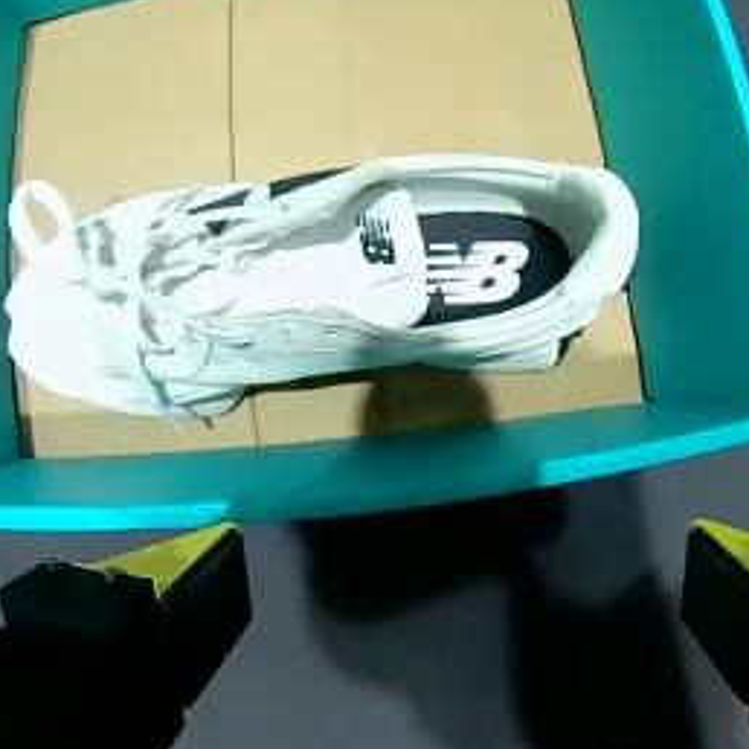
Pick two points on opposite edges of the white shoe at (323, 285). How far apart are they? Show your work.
Physical size ≈ 7.5 cm
Edges: (316, 177), (329, 377)
Size in the image = √((329 - 316)² + (377 - 177)²) = 200 px
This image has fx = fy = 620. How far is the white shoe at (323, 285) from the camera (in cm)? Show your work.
Depth = focal length × physical size / size in the image = 620 × 7.5 / 200 = 23.2 cm
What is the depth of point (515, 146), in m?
0.337
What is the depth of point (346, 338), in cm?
20.8
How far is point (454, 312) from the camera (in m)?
0.274
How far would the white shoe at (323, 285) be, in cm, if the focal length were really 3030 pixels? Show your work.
Depth = focal length × physical size / size in the image = 3030 × 7.5 / 200 = 113.6 cm
